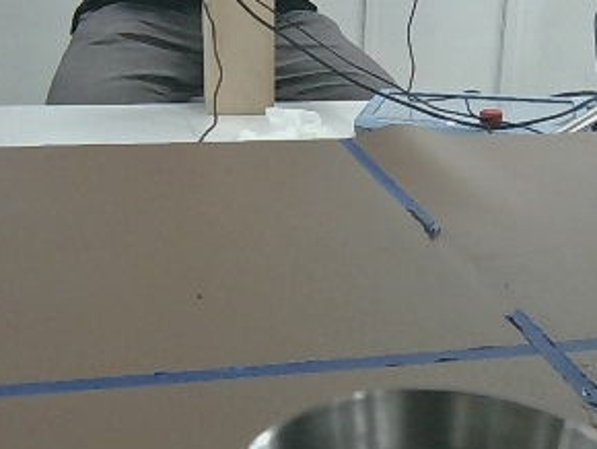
Input: Using depth, how far is the point at (289, 188) from the point at (305, 252) (cm)? A rough figure will do. Just the number.
Output: 13
Input: Using depth, how far is the point at (198, 178) from the point at (443, 322) (cm)? A rough figure will do. Just the number.
Output: 28
Input: Using depth, how far is the point at (400, 357) from the point at (291, 167) (cm)? A rough figure will do. Just the number.
Output: 31
Input: Between the point at (217, 31) and the point at (289, 188), what's closest to the camera?
Output: point at (289, 188)
Input: nearer the camera? the point at (443, 322) or the point at (198, 178)
Output: point at (443, 322)
Input: Give me the range from the camera to the point at (400, 357). Use cm. A rough figure will do. Just the number.
Output: 41
